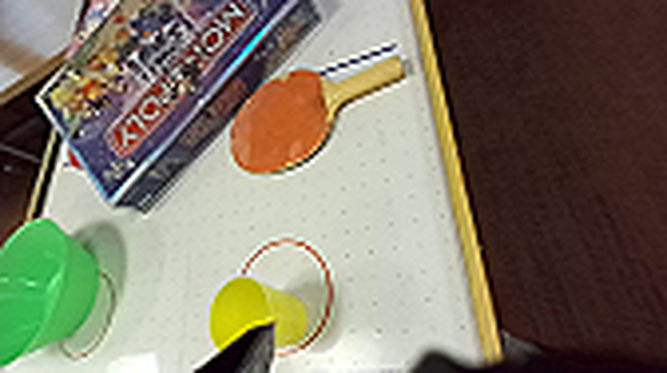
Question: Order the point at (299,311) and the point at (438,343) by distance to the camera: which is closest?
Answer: The point at (438,343)

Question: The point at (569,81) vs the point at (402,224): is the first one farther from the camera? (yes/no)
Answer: Yes

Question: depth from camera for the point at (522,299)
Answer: 0.932 m

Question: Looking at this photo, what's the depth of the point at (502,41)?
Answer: 1.219 m

